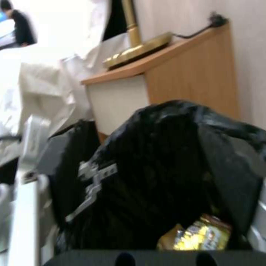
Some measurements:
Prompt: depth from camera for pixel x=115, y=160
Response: 274 mm or so.

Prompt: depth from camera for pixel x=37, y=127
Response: 216 mm or so.

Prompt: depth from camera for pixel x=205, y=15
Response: 641 mm or so.

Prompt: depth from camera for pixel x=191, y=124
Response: 245 mm or so.

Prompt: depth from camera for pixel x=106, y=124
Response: 626 mm or so.

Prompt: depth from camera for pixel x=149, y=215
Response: 314 mm or so.

